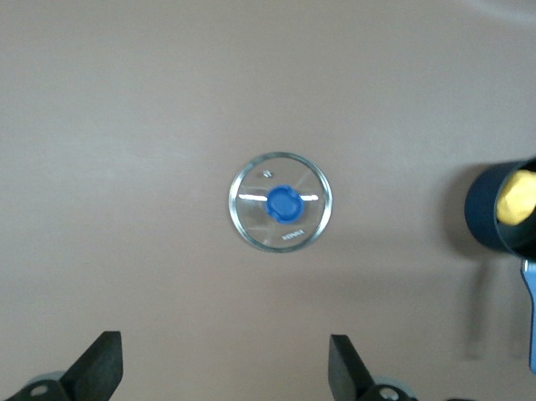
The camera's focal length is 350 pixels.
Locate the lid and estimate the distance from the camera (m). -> <280, 201>, 0.550 m
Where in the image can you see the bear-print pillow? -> I can't spot any bear-print pillow.
